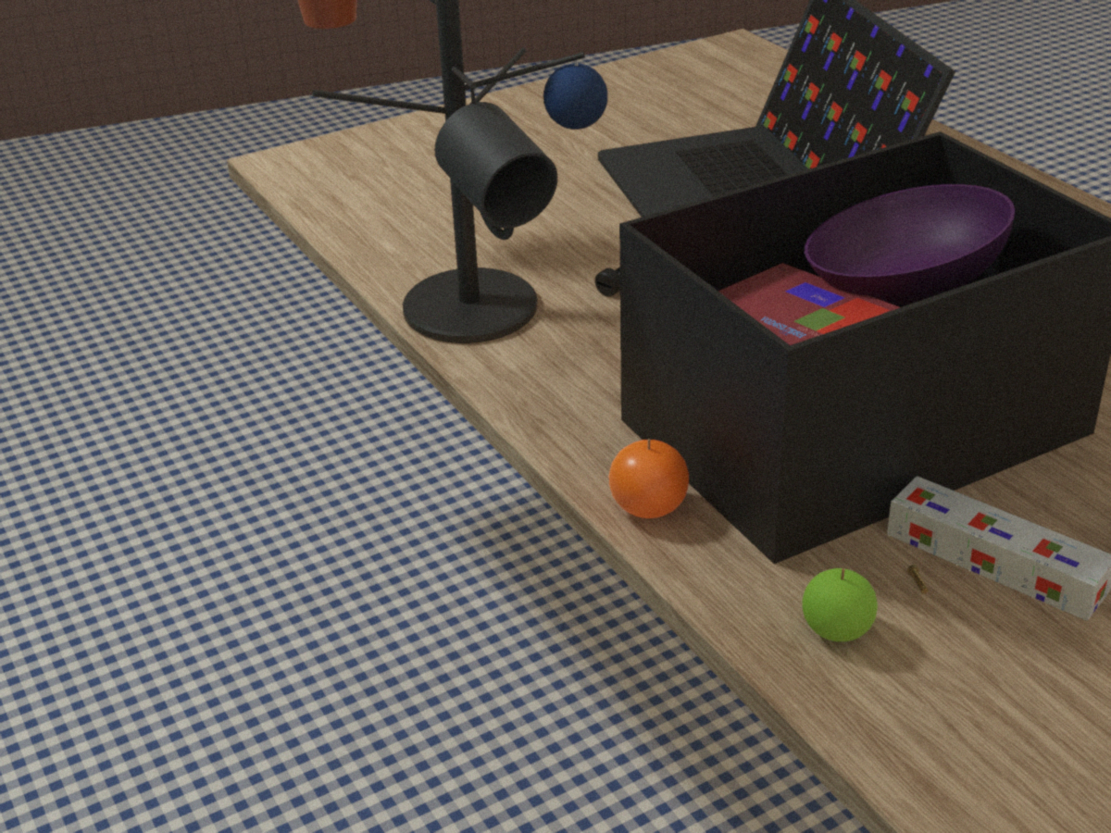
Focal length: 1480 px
the bowl at column 912, row 242 distance from the box at column 1002, row 547: 0.35m
closer to viewer the bowl at column 912, row 242 vs the box at column 1002, row 547: The box
deeper object, the surface at column 867, row 598 vs the bolt at column 608, row 281: The bolt at column 608, row 281
lens-to-surface at column 862, row 523 distance: 1.33m
measured depth of the surface at column 852, row 359: 1.21m
